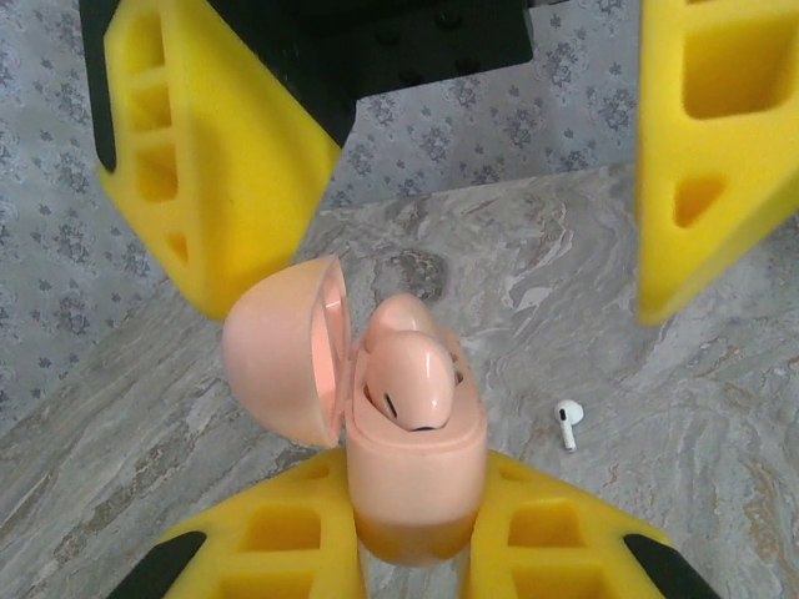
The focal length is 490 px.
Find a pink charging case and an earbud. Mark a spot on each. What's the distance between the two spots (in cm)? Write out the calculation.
Pink charging case: pixel (295, 367), depth ≈ 6.4 cm
Earbud: pixel (569, 412), depth ≈ 29.2 cm
Offset across the image ≈ 12.7 cm
Depth offset = 29.2 − 6.4 = 22.8 cm
Straight-line distance = √(offset across the image² + depth offset²) = √(12.7² + 22.8²) = 26.1 cm
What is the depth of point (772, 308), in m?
0.32
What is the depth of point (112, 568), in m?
0.32
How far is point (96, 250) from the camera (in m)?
0.61
